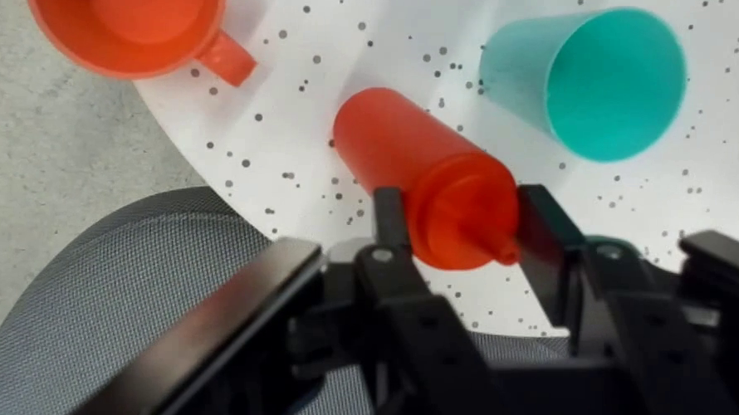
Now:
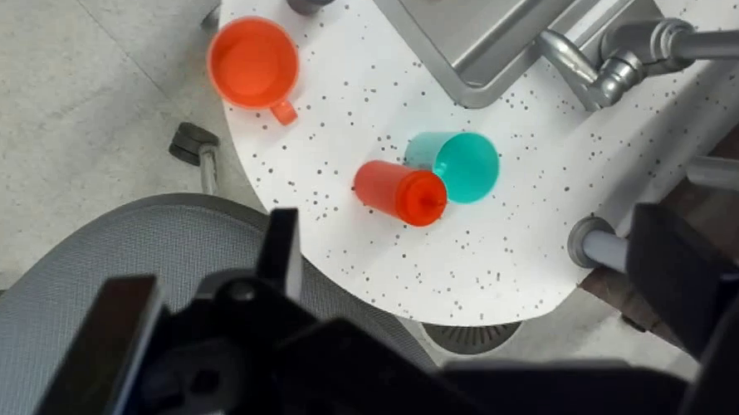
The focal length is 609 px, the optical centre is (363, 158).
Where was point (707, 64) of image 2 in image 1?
out of view
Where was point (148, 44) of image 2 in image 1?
out of view
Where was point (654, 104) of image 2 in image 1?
out of view
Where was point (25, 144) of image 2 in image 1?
[27, 135]
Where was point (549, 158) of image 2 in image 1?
out of view
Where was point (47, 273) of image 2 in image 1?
[16, 342]
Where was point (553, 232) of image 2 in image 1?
out of view
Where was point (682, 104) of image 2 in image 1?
out of view
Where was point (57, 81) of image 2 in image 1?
[37, 54]
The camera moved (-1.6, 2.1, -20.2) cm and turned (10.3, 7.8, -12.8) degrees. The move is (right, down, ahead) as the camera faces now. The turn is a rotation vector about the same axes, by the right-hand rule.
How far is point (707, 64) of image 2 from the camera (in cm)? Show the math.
In image 1: out of view, so can't triangulate
Depth by eye ≈ 51.3 cm
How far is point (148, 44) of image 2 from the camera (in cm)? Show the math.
In image 1: out of view, so can't triangulate
Depth by eye ≈ 92.0 cm
